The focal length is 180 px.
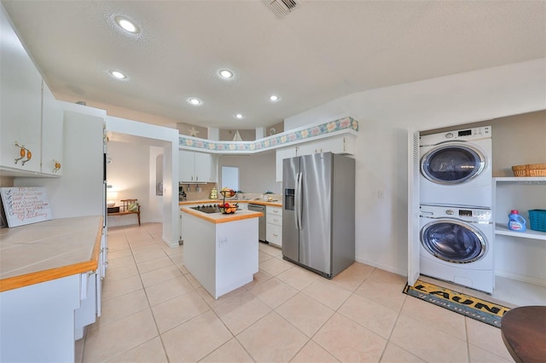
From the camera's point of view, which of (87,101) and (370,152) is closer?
(370,152)

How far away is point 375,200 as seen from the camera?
2.70 meters

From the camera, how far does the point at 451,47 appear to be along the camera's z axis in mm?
1813

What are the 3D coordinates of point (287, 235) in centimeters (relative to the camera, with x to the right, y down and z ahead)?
(24, 87, 286)

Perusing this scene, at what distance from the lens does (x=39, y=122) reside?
4.50 feet

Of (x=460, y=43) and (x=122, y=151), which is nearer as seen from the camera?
(x=460, y=43)

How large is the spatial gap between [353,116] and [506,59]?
1.57 metres

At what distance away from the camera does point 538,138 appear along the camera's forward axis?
6.44ft

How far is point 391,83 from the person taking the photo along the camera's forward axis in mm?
2527

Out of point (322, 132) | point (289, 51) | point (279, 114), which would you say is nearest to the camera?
point (289, 51)

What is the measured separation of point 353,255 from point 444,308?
1150mm

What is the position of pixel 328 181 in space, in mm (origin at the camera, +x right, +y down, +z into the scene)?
(741, -6, 2354)

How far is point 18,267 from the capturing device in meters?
0.74

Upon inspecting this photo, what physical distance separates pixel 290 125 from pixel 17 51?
3506 mm

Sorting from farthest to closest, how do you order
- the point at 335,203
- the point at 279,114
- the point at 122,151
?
the point at 122,151 > the point at 279,114 > the point at 335,203

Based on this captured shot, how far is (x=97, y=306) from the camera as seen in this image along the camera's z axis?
1513mm

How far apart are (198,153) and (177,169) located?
0.82 metres

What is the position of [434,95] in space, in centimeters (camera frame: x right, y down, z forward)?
(210, -111, 230)

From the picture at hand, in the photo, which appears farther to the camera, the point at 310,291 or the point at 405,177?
the point at 405,177

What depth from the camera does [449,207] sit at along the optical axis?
2152 mm

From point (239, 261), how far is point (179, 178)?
267cm

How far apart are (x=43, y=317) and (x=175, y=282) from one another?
66.9 inches

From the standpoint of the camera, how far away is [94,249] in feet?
3.34
